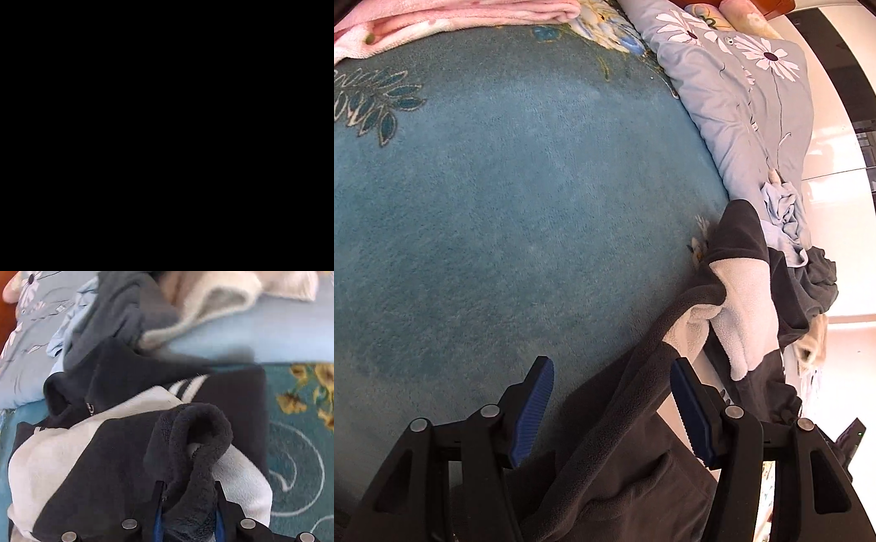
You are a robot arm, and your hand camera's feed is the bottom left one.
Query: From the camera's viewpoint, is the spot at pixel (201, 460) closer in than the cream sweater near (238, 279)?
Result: yes
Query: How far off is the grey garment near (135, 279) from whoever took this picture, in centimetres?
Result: around 19.0 cm
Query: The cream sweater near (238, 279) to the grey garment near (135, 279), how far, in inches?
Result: around 4.4 in
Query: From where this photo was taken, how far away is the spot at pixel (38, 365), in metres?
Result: around 0.366 m
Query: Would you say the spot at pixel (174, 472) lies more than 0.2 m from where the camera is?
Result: no
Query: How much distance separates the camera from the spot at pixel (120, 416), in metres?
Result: around 0.188 m
